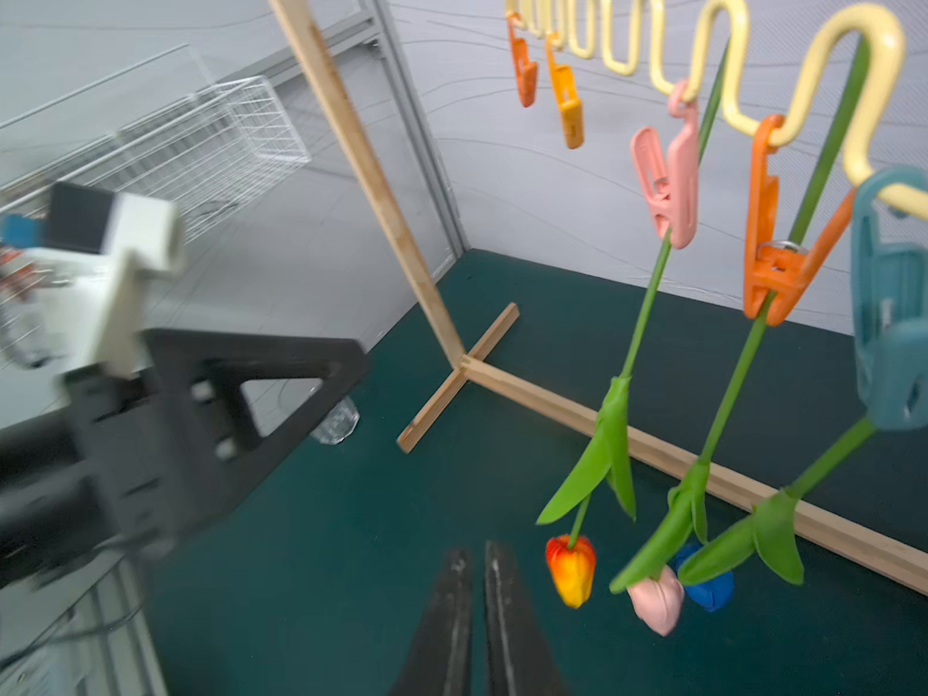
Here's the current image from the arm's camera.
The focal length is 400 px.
Moving straight along its axis, the tool tip reaches the level of the teal clothespin at pixel (913, 346) after 4 cm.
The lateral shift required before the jaws line up with the teal clothespin at pixel (913, 346) is 12 cm to the right.
The gripper, to aim squarely at the teal clothespin at pixel (913, 346), must move in the image up.
